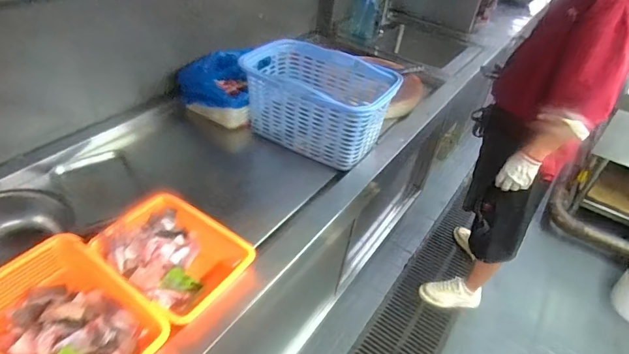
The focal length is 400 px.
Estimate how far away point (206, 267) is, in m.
0.866
